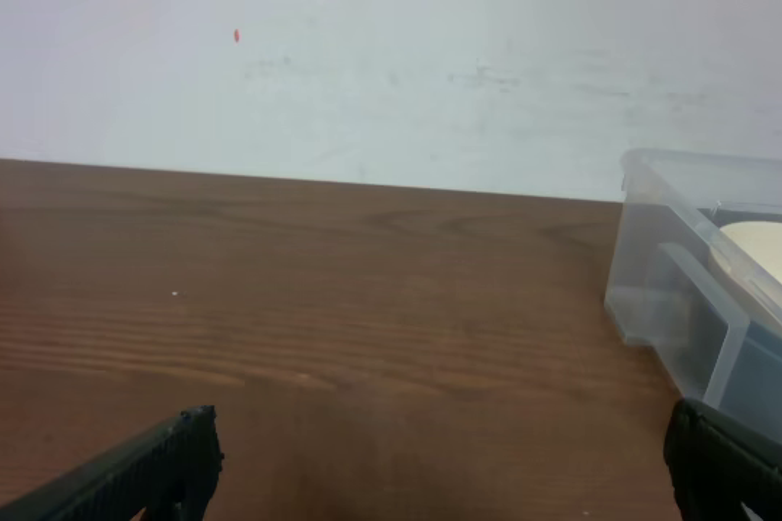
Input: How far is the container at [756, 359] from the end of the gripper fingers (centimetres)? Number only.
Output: 21.9
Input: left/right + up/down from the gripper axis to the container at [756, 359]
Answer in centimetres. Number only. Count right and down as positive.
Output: [16.5, 7.7]
